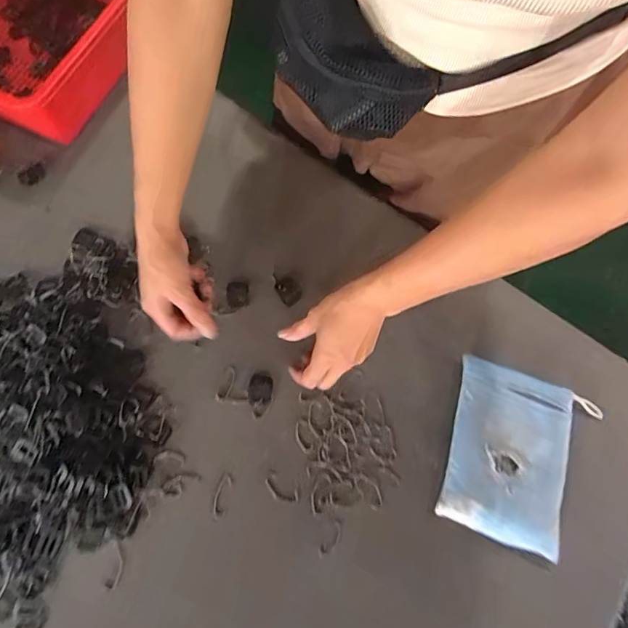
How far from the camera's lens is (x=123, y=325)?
0.49 meters

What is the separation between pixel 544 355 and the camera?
53.2 cm

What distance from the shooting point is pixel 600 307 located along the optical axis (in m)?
1.37

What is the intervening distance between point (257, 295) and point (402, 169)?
0.765 ft

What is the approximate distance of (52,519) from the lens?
43.0 centimetres

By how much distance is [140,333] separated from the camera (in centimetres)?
49.2

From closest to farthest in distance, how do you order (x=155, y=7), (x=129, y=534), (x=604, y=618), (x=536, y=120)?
(x=155, y=7) < (x=536, y=120) < (x=129, y=534) < (x=604, y=618)

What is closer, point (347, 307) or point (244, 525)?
point (347, 307)

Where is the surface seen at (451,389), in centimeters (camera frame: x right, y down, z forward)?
(15.0, 7.8, 52.2)

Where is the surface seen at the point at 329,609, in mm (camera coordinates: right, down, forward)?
(10, 271, 463)

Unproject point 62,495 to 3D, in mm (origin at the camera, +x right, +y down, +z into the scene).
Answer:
(-248, 174, 433)

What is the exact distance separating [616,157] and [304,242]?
1.135 feet

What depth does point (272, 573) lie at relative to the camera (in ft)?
1.51

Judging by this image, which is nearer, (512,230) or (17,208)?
(512,230)

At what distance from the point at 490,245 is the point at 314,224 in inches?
10.44

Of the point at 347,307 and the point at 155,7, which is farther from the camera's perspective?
the point at 347,307

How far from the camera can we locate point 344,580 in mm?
470

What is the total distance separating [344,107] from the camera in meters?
0.35

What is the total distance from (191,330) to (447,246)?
0.26 meters

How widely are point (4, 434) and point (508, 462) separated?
50.7 centimetres

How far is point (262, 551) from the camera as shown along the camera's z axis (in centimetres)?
46.6

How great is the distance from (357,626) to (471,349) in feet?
0.96

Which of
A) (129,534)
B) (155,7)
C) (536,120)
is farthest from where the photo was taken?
(129,534)
